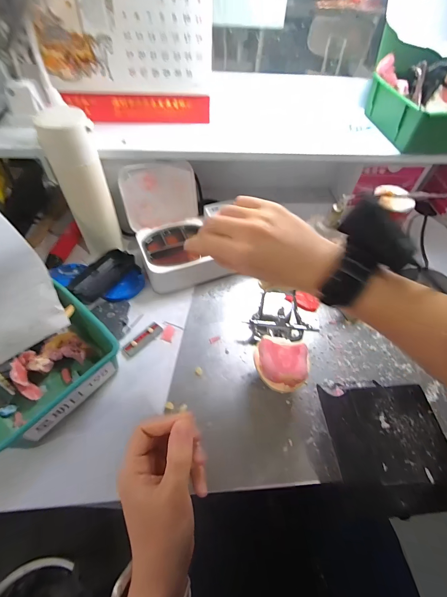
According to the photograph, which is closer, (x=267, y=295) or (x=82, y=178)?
(x=82, y=178)

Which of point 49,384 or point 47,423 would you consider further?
point 49,384

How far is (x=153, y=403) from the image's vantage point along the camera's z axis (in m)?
0.38

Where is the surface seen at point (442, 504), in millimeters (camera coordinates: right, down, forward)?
(196, 185, 259)

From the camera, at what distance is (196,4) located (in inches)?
15.67

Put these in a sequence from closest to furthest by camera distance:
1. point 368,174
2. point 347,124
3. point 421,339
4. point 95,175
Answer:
point 421,339 < point 95,175 < point 347,124 < point 368,174

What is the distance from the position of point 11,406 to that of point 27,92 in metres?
0.45

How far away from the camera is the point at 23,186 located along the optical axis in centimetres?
58.7

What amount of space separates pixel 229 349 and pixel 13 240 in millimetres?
313

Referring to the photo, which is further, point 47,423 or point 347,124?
point 347,124

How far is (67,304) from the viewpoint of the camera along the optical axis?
0.39 m

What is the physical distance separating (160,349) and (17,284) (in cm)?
20.4

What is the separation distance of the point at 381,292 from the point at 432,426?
0.15 meters

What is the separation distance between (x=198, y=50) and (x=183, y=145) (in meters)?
0.13

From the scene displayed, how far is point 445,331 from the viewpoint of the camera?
255mm

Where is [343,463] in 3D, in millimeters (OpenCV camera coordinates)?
(140, 193, 337)

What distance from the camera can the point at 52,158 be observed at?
1.258ft

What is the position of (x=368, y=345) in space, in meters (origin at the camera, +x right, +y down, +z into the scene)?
(0.225, 0.073, 0.447)

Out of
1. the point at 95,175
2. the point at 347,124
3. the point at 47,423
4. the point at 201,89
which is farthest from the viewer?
the point at 347,124

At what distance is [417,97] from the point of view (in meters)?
0.50

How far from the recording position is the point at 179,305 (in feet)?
1.55

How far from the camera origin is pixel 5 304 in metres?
0.38

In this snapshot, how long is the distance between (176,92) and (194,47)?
2.46 inches
